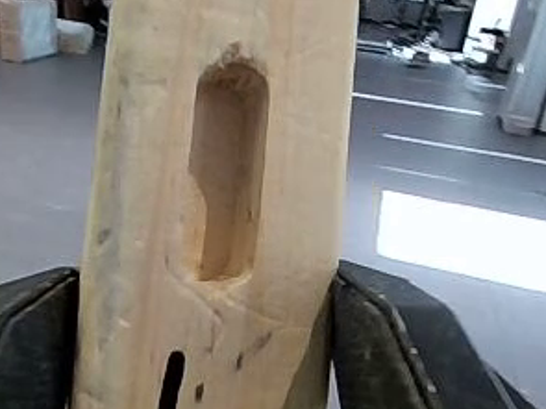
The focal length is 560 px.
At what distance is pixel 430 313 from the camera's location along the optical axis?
0.074 metres

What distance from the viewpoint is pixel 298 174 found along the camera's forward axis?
0.291ft

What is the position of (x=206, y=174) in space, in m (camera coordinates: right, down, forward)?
(-0.010, -0.005, 0.088)

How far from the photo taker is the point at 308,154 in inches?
3.53

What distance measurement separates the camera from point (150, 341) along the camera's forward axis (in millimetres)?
79

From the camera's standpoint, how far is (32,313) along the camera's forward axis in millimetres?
69

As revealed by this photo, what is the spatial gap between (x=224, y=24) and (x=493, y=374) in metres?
0.061

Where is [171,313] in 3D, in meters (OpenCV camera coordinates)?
(-0.015, 0.016, 0.080)

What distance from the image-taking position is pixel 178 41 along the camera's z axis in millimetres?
86

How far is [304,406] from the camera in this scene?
86mm

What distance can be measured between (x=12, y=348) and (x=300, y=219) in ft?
0.150

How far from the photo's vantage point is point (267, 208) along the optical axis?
86 millimetres

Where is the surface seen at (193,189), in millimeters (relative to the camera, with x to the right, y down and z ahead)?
(-12, -2, 86)

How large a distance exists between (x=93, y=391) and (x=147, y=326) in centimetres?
1.2

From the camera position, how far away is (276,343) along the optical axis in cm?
8.5
